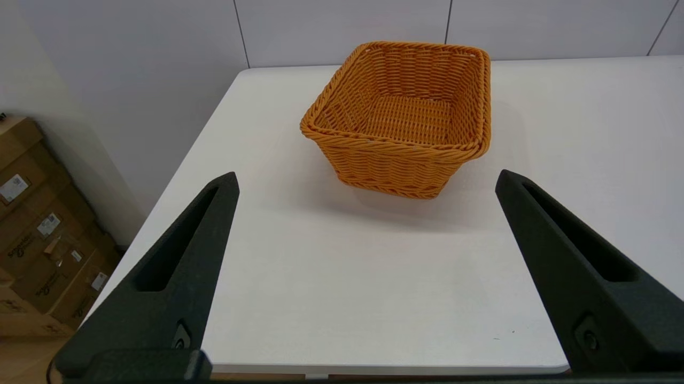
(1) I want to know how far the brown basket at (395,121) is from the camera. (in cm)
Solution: The brown basket at (395,121) sits about 51.8 centimeters away.
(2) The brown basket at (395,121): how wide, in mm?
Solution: Looks like 193 millimeters.
